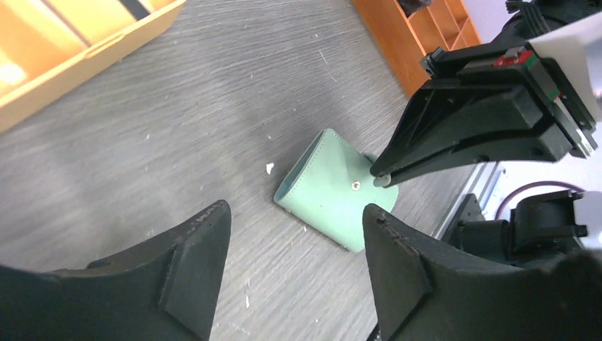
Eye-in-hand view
Question: From the viewpoint of this shot, is the spot at pixel (113, 217) under 10 inches away?
(A) Yes
(B) No
Answer: (A) Yes

Question: I'd like to know which is nearer the camera: the spot at pixel (241, 79) or the spot at pixel (97, 150).
(A) the spot at pixel (241, 79)
(B) the spot at pixel (97, 150)
Answer: (B) the spot at pixel (97, 150)

Question: Find the depth of the spot at pixel (217, 242).
(A) 34.6 inches
(B) 9.5 inches
(C) 18.2 inches
(D) 5.0 inches
Answer: (D) 5.0 inches

Question: which one closer to camera, the spot at pixel (190, 25) or the spot at pixel (16, 69)?
(A) the spot at pixel (190, 25)
(B) the spot at pixel (16, 69)
Answer: (B) the spot at pixel (16, 69)

Question: Length of the straight line joining the spot at pixel (113, 217) and the spot at pixel (241, 79)?
(A) 5.7 inches
(B) 2.0 inches
(C) 3.4 inches
Answer: (A) 5.7 inches

Question: Does the spot at pixel (533, 55) lie beyond 4 inches of the camera?
(A) No
(B) Yes
Answer: (B) Yes

